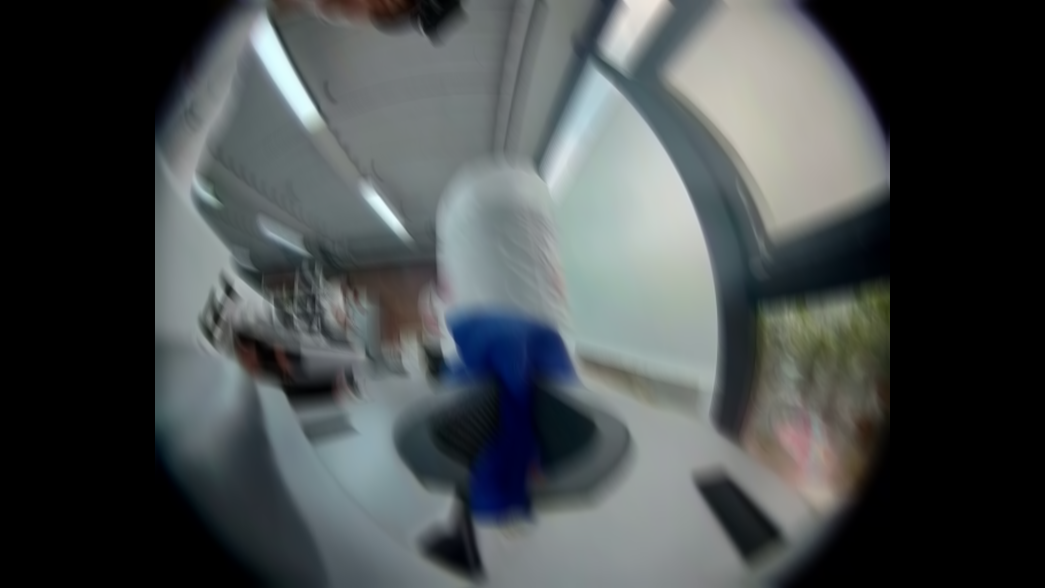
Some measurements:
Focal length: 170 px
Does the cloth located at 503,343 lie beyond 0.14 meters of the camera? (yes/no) no
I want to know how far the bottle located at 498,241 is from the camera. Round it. The bottle located at 498,241 sits about 0.23 meters away.
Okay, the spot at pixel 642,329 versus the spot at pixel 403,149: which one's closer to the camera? Going with the spot at pixel 642,329.
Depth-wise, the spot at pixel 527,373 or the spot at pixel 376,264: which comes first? The closer one is the spot at pixel 527,373.
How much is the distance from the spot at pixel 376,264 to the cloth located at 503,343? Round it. About 4.86 meters apart.
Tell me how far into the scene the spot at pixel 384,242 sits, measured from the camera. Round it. It's about 3.32 meters away.
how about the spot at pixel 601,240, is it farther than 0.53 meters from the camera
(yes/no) yes
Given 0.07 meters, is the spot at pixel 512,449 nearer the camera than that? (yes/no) no
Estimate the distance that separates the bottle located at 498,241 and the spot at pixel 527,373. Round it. I'd say 0.18 meters.
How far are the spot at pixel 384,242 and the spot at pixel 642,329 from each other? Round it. My estimate is 4.73 meters.
